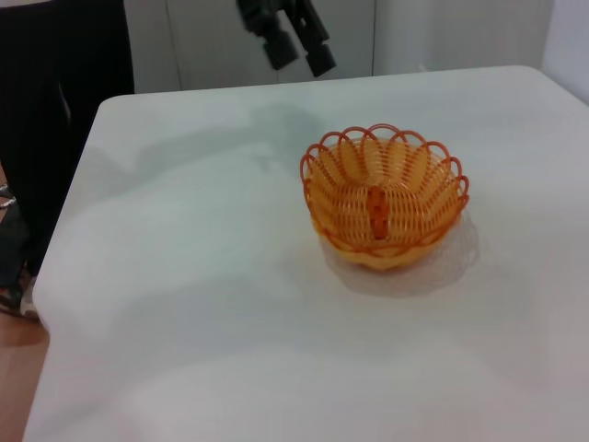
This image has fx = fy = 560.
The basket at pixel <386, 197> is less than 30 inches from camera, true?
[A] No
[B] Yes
[B]
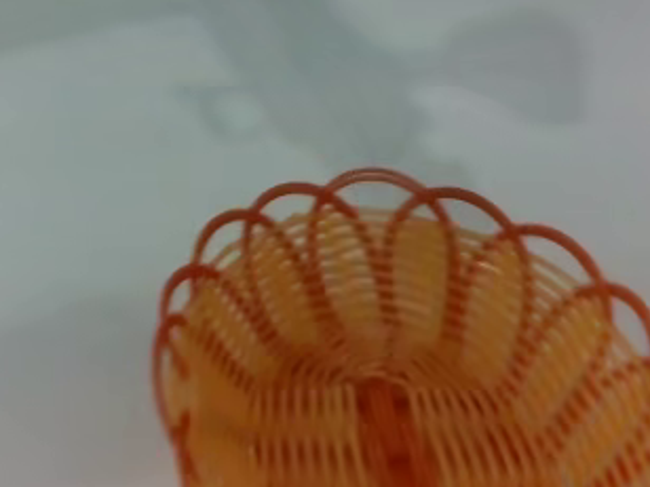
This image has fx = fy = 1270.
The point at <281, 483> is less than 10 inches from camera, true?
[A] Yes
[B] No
[B]
